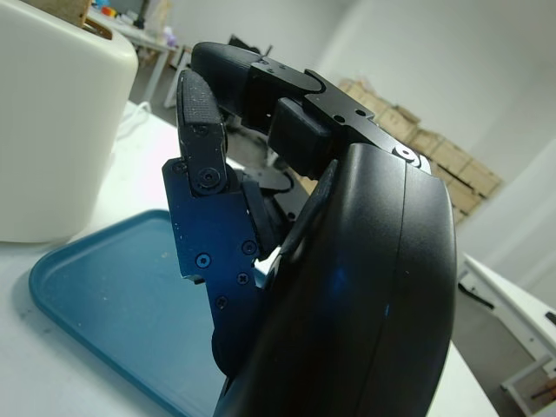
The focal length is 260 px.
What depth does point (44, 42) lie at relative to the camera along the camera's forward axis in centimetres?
14.2

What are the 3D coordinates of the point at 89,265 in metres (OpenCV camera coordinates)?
(-0.152, 0.052, 0.220)

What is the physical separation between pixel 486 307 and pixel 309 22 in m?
3.752

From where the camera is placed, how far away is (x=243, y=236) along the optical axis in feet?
0.251

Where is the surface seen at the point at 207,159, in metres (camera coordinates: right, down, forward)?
(-0.019, -0.014, 0.079)

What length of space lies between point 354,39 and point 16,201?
11.722ft

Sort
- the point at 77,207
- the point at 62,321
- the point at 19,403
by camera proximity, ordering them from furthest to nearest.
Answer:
the point at 77,207 > the point at 62,321 > the point at 19,403

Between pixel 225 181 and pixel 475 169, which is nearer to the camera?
pixel 225 181

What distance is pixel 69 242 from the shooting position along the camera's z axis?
0.232 m

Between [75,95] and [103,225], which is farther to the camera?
[103,225]

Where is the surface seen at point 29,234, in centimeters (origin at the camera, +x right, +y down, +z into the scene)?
(-18.6, 2.4, 20.0)

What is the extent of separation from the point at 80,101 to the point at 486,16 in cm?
393.0

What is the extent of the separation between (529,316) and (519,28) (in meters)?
3.204

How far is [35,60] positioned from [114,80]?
4.1 cm

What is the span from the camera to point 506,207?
2775 mm

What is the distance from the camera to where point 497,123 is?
297.4 centimetres

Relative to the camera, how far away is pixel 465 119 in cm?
300.9

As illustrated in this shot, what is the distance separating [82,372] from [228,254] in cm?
16.4

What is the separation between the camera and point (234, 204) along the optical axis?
7.8cm

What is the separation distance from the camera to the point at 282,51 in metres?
3.164

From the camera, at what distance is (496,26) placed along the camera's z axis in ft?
8.670

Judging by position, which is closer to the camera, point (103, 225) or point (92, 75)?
point (92, 75)

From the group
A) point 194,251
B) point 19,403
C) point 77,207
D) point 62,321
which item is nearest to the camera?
point 194,251
